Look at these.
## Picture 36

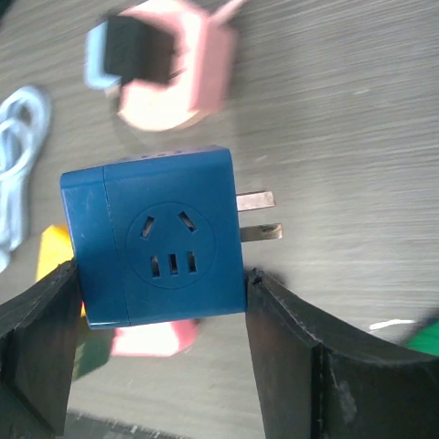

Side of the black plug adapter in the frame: left.
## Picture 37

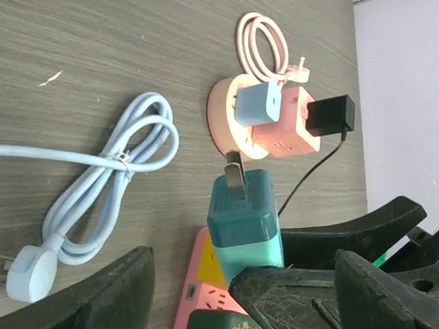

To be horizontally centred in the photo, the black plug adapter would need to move left.
